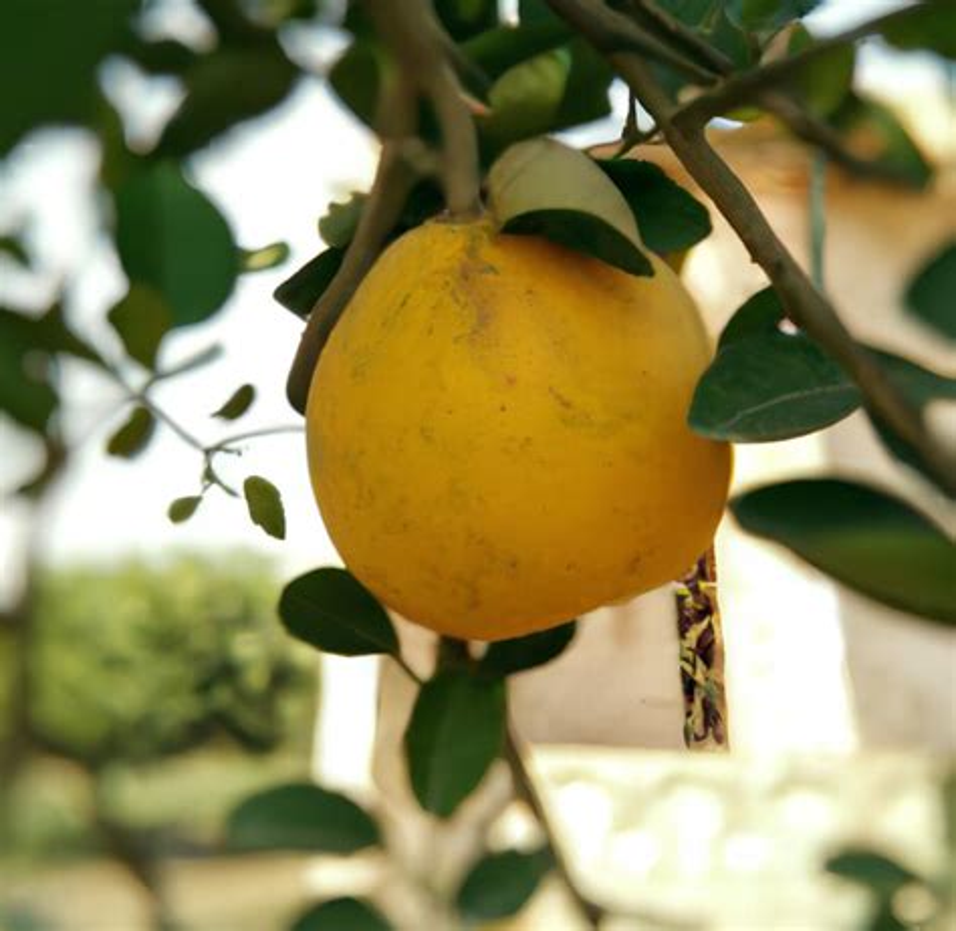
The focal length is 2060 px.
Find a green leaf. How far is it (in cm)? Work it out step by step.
Pixel: (769, 381)
Edge pixels: (698, 381), (856, 385)
Size in the image = √((856 − 698)² + (385 − 381)²) = 158 px
True size ≈ 3.7 cm
Distance from the camera = focal length × true size ÷ size in the image = 2060 × 3.7 ÷ 158 = 48.2 cm
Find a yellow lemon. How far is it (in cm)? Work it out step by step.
Pixel: (513, 432)
Edge pixels: (331, 339), (710, 537)
Size in the image = √((710 − 331)² + (537 − 339)²) = 428 px
True size ≈ 10.8 cm
Distance from the camera = focal length × true size ÷ size in the image = 2060 × 10.8 ÷ 428 = 52.0 cm
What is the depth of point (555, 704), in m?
0.705
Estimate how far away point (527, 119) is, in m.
0.527
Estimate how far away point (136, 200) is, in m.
0.438
